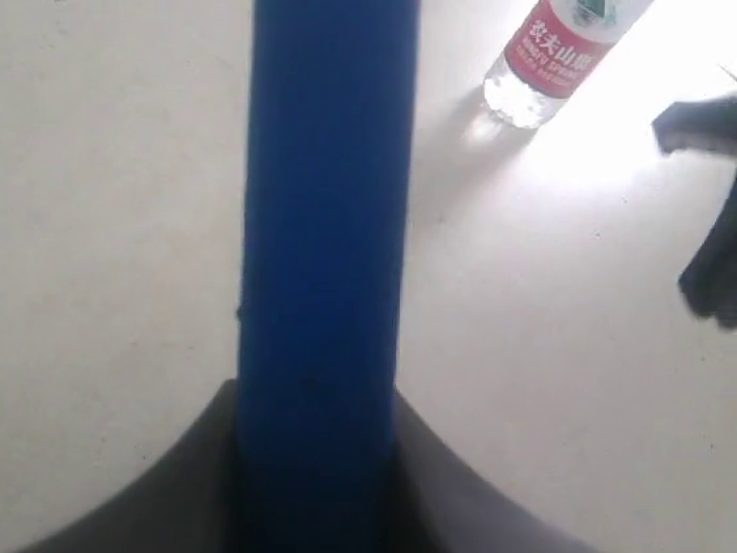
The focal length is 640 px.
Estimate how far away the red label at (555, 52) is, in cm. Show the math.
True span ≈ 5.8 cm
Edge pixels: (520, 29), (587, 74)
Span in the image = √((587 − 520)² + (74 − 29)²) = 81 px
Distance = focal length × true span ÷ span in the image = 640 × 5.8 ÷ 81 = 45.8 cm
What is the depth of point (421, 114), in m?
0.49
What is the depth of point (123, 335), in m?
0.32
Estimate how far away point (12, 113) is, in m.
0.36
